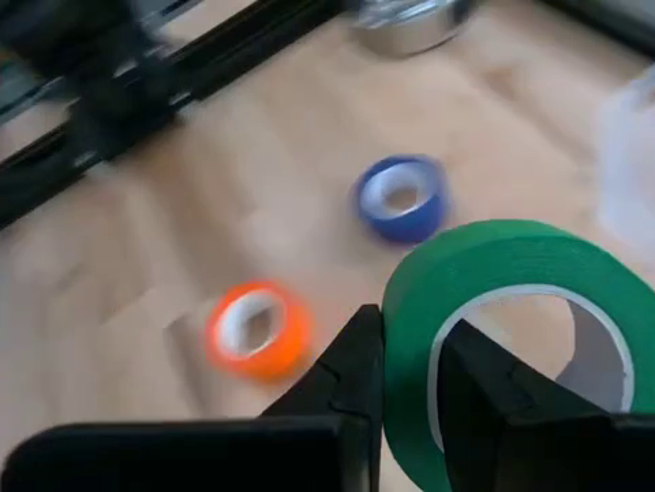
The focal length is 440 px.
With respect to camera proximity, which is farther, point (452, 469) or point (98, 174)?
point (98, 174)

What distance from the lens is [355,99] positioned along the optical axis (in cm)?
39.4

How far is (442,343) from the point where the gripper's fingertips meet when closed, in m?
0.02

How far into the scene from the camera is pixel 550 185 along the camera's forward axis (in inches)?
11.28

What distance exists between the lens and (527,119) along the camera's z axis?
0.32 metres

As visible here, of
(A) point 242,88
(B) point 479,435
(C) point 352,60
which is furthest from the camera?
(A) point 242,88

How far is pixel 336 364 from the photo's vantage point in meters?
0.07

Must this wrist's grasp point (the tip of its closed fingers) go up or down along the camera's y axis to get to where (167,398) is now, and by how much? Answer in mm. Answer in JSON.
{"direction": "down", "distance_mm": 85}

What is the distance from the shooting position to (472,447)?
6.9 cm

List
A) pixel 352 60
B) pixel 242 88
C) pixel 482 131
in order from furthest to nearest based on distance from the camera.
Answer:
pixel 242 88, pixel 352 60, pixel 482 131

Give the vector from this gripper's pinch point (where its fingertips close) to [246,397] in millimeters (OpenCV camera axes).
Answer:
(-72, 78, 181)

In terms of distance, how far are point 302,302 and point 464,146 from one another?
0.17m

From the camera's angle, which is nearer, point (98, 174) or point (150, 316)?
point (150, 316)

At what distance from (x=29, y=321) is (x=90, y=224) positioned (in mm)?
97

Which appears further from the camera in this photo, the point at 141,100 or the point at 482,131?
the point at 141,100

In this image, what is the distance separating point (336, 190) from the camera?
349mm

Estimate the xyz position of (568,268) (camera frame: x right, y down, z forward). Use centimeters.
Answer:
(4.7, 0.4, 8.1)

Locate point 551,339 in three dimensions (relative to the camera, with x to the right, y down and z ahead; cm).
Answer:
(12.8, 5.3, 23.9)

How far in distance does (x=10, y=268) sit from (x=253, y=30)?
0.34 meters

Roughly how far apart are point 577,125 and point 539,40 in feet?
0.33

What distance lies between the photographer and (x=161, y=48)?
20.32 inches

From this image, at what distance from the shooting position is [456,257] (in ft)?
0.27

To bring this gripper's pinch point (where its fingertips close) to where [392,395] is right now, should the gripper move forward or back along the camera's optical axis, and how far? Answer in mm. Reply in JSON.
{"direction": "back", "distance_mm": 22}

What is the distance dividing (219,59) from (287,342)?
33.1cm

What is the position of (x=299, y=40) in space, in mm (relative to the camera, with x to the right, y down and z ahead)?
(-28, -216, 467)

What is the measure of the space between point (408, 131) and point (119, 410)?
0.30 meters

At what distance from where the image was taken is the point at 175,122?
18.39 inches
